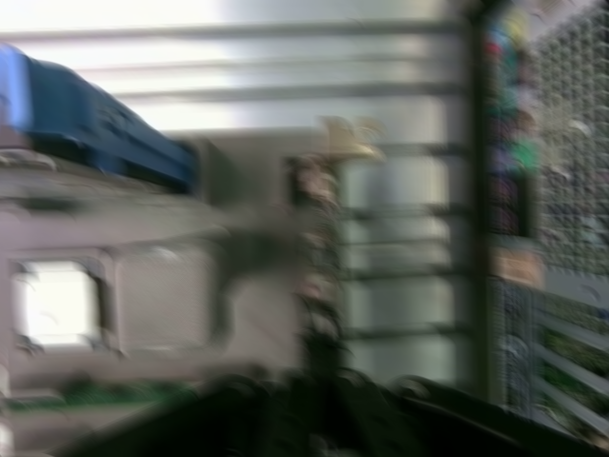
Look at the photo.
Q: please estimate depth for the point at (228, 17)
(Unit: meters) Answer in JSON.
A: {"answer_m": 0.237}
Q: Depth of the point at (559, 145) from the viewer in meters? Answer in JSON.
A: {"answer_m": 0.175}
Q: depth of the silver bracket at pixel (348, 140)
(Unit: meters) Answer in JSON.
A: {"answer_m": 0.117}
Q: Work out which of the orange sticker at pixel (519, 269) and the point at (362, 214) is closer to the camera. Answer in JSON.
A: {"answer": "orange sticker at pixel (519, 269)"}
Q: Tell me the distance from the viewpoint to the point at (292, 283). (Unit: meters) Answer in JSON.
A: {"answer_m": 0.241}
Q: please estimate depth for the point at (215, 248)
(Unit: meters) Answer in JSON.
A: {"answer_m": 0.104}
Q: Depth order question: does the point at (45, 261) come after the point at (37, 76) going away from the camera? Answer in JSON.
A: {"answer": true}
